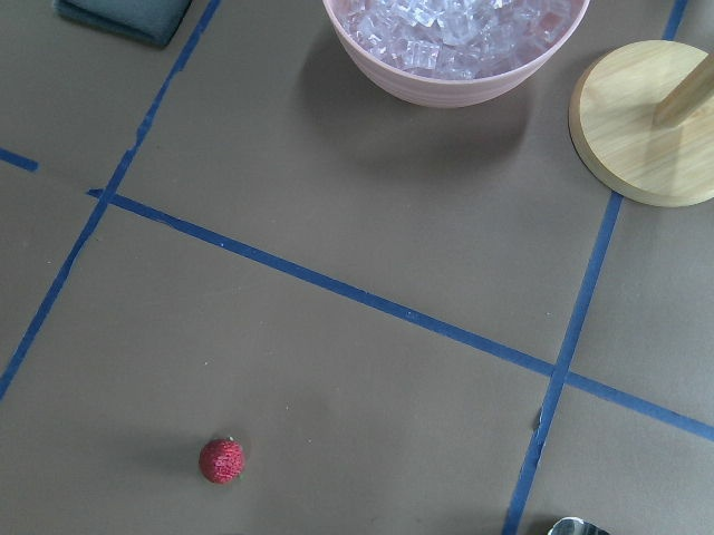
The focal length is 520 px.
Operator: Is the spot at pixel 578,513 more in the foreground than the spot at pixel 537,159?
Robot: Yes.
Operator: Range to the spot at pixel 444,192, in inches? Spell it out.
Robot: Seventeen inches.
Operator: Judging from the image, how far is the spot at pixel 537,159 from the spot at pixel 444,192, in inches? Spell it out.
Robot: Three inches.
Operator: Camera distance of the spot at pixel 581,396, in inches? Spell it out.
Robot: Fifteen inches.
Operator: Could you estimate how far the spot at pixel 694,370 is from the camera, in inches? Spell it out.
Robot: Fifteen inches.
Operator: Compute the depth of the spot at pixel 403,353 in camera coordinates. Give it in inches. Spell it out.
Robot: Sixteen inches.
